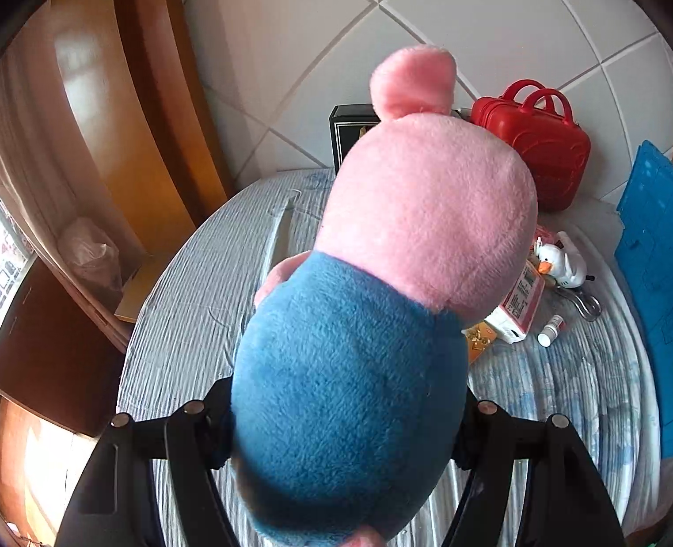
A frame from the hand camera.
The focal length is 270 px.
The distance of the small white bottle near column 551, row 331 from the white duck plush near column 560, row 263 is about 0.11m.
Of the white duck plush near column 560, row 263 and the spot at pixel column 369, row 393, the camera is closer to the spot at pixel column 369, row 393.
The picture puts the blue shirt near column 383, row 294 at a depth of 0.07m.
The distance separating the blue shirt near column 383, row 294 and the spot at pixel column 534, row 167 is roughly 0.57m.
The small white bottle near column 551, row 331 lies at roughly 0.30m from the camera.
